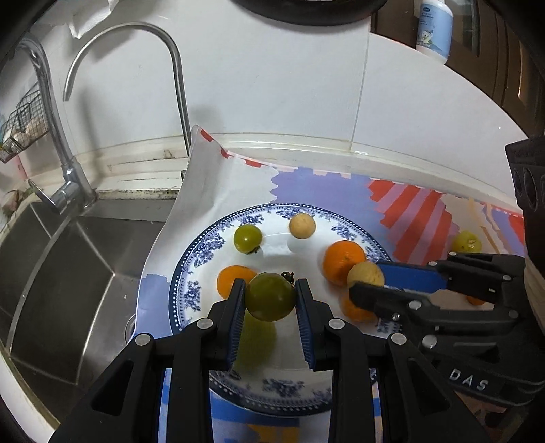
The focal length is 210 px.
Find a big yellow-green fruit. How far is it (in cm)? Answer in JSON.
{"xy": [269, 297], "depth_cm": 10.6}
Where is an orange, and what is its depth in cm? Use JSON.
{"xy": [343, 254], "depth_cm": 17.3}
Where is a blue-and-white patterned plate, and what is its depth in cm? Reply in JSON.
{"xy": [282, 386], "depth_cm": 12.1}
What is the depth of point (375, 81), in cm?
21.5
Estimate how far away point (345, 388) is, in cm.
4.7
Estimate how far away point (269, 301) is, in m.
0.106
